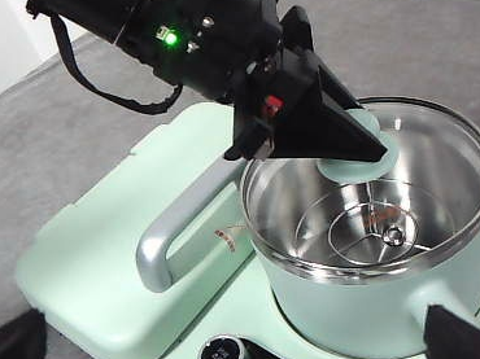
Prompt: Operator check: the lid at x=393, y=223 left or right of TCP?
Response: right

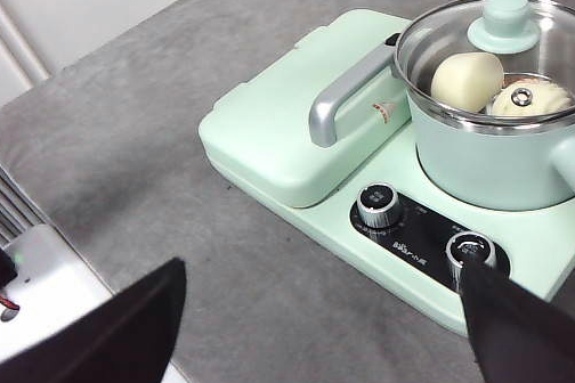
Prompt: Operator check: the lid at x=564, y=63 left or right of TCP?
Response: right

